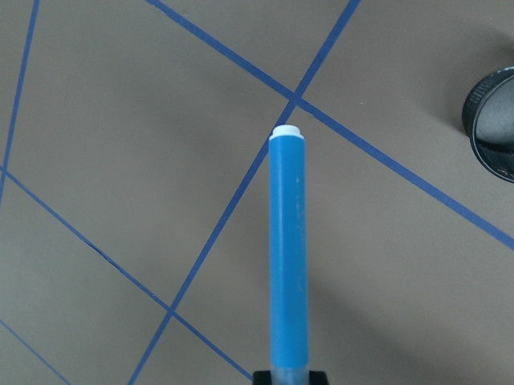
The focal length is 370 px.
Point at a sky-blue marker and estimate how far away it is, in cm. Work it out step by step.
Location: (287, 254)
Opposite edges: (270, 255), (305, 254)
Span in pixels = sqrt((305 - 270)^2 + (255 - 254)^2) = 35 px
True span ≈ 1.4 cm
Distance from the camera = focal length * true span / span in pixels = 370 * 1.4 / 35 = 14.8 cm
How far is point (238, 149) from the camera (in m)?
0.475
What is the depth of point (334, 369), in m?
0.520
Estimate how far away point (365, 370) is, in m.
0.500
